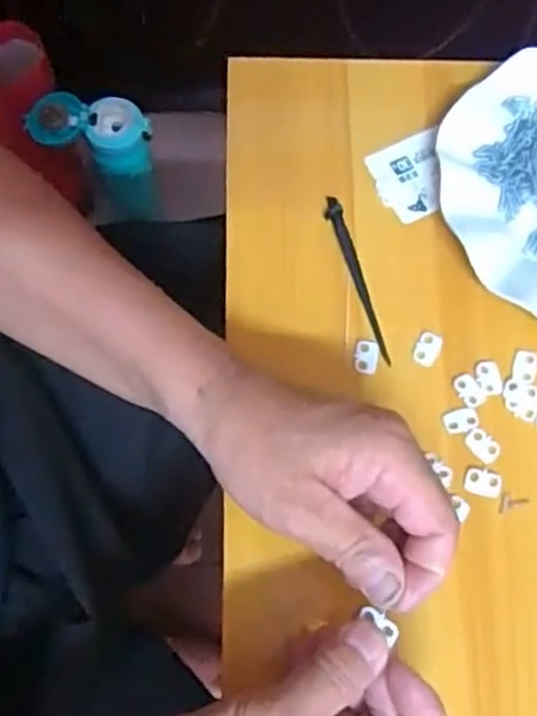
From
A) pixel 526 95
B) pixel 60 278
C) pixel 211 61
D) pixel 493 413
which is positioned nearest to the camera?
pixel 60 278

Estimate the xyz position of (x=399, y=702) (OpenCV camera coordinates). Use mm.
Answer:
(54, 143, 312)

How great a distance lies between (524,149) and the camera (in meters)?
0.449

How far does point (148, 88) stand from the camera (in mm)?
930

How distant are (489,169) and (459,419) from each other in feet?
0.489

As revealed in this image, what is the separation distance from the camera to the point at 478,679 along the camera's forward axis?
37.1 cm

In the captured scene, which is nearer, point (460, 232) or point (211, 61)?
point (460, 232)

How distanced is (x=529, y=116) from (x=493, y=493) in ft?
0.740

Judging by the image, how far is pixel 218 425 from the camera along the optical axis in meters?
0.324

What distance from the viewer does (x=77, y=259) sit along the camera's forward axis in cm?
35.6

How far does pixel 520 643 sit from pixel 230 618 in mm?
145

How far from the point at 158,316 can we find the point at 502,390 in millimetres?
193

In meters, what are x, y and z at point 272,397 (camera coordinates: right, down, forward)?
(0.002, 0.017, 0.328)

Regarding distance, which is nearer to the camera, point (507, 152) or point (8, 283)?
point (8, 283)

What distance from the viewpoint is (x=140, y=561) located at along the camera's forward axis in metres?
0.477

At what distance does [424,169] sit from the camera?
17.97 inches

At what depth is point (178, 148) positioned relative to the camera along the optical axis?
977 millimetres

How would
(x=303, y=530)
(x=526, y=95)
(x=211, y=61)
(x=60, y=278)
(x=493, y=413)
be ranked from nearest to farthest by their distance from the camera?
1. (x=303, y=530)
2. (x=60, y=278)
3. (x=493, y=413)
4. (x=526, y=95)
5. (x=211, y=61)

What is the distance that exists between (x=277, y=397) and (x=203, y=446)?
0.126 feet

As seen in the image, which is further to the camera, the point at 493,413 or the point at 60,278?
the point at 493,413

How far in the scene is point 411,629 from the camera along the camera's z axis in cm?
37.8

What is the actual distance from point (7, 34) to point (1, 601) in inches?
23.71

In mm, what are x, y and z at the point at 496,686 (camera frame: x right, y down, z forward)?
(112, 162, 370)
